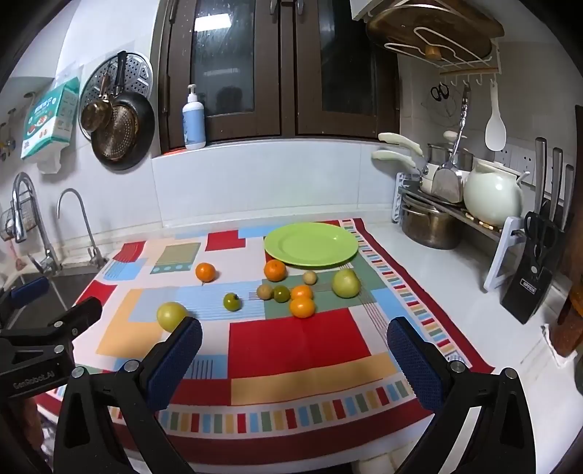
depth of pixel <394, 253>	505 mm
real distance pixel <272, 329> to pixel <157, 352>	256 mm
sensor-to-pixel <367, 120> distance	600 mm
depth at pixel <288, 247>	529 mm
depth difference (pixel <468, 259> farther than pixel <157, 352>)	401 mm
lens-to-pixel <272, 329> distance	313 mm
